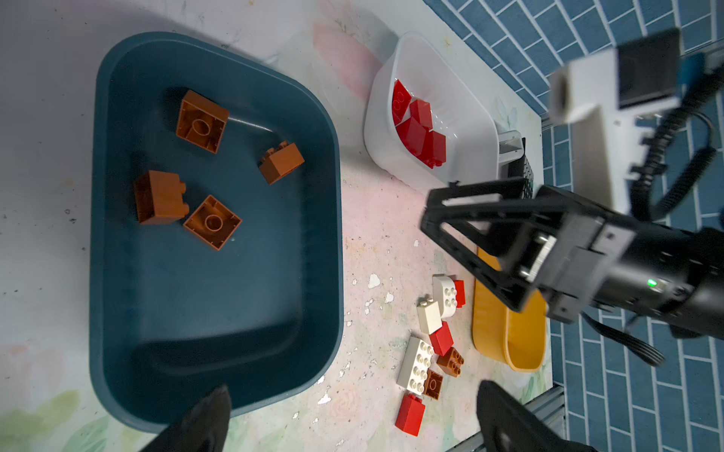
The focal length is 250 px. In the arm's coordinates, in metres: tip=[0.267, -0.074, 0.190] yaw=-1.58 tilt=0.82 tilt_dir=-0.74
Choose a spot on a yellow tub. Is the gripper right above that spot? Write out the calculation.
Yellow tub: pixel (501, 344)
Going straight down, the gripper lands at: (238, 322)
Gap right in the picture ≈ 0.388 m
Gap up in the picture ≈ -0.064 m
Picture right, in the arm's axes = (cos(yaw), sin(yaw)) = (cos(-1.58), sin(-1.58)) = (-0.009, -1.000)
Picture up, in the arm's axes = (-sin(yaw), cos(yaw)) = (1.000, -0.009)
Move = gap right × picture right + gap up × picture up = 0.388 × (-0.009, -1.000) + (-0.064) × (1.000, -0.009) = (-0.067, -0.387) m
Goal = tip + move = (0.267, -0.074) + (-0.067, -0.387) = (0.200, -0.461) m
Distance to move = √((-0.067)² + (-0.387)²) = 0.393 m
Lined up (within 0.02 m)? 0.393 ≥ 0.02, so no
